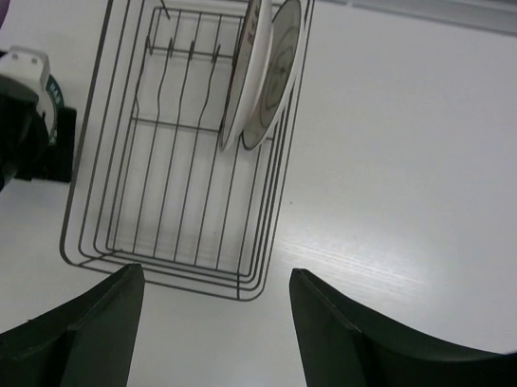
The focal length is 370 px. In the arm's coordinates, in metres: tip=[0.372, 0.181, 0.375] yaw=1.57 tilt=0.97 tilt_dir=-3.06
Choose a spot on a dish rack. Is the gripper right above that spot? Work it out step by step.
Dish rack: pixel (170, 204)
Where the gripper would land: (250, 265)
Gap right in the picture ~ -0.113 m
Gap up in the picture ~ 0.089 m
Picture right, in the arm's axes = (cos(yaw), sin(yaw)) = (cos(1.57), sin(1.57)) = (0.001, 1.000)
Picture up, in the arm's axes = (-sin(yaw), cos(yaw)) = (-1.000, 0.001)
Move = gap right * picture right + gap up * picture up = -0.113 * (0.001, 1.000) + 0.089 * (-1.000, 0.001) = (-0.089, -0.113) m
Target = tip + move = (0.372, 0.181) + (-0.089, -0.113) = (0.283, 0.068) m
Distance to move = sqrt((-0.089)**2 + (-0.113)**2) = 0.144 m
Lined up (within 0.02 m)? 0.144 >= 0.02, so no
